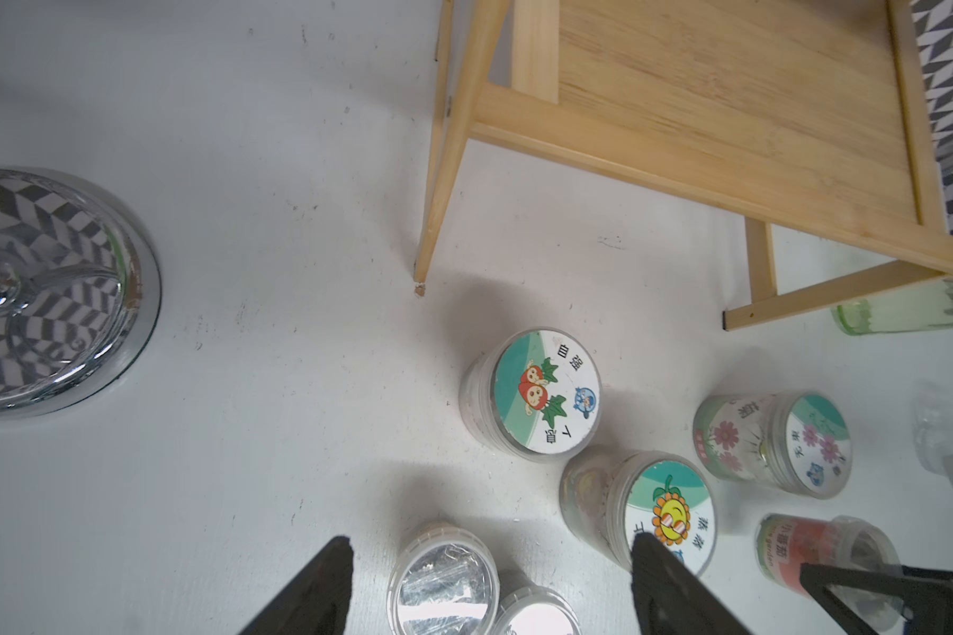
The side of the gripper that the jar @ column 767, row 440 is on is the right.
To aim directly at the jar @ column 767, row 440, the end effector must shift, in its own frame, down.
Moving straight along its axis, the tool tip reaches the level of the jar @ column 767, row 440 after 16 centimetres.
